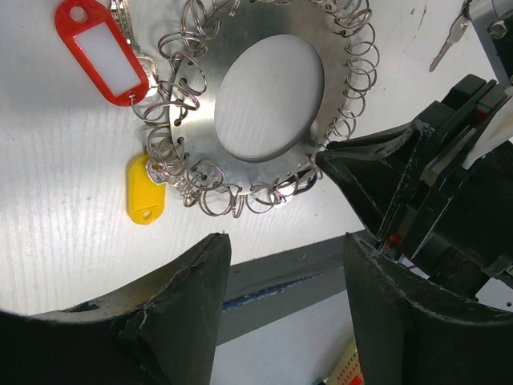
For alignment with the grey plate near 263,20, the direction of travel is left.
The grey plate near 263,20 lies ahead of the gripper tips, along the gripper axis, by 0.10 m.
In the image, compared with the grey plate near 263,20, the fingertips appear lower.
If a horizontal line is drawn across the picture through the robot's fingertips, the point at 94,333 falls below it.
